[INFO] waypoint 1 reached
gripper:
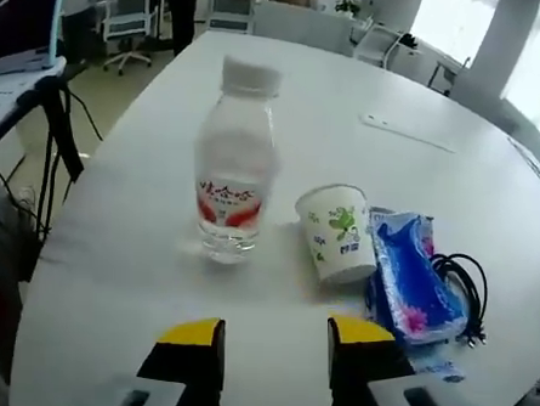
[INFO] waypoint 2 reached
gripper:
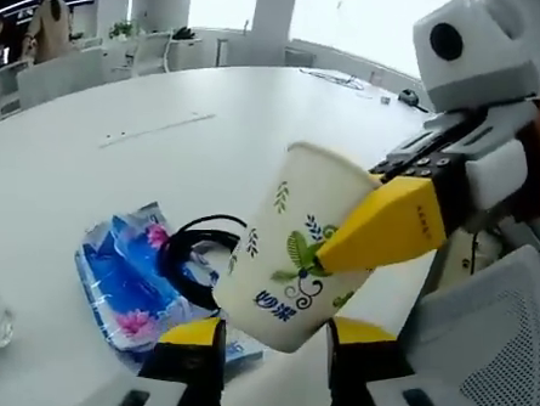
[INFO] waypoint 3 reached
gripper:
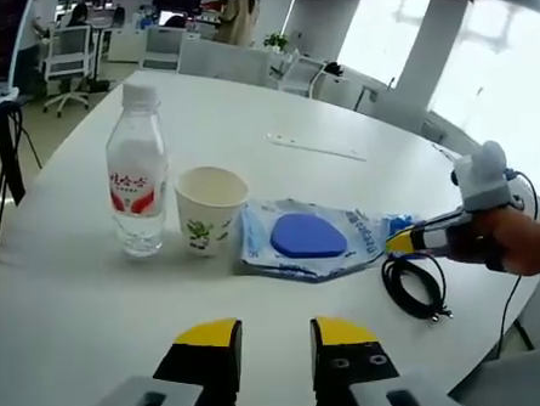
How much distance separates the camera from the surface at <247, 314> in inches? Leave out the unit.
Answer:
9.3
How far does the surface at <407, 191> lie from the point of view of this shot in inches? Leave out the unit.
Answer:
23.9
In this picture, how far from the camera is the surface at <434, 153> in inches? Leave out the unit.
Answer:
46.9
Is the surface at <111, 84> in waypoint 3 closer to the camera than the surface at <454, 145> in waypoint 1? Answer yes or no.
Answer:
no
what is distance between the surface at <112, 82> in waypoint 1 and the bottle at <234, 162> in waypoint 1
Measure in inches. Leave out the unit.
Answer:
110.6
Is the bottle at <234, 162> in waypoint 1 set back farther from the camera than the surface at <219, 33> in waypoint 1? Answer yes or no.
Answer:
no
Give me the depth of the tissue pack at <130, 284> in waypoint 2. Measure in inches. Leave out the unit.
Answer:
7.6
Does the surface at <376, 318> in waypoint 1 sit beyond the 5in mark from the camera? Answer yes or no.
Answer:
yes
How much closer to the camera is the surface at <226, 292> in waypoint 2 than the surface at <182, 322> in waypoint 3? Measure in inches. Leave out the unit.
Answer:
4.1
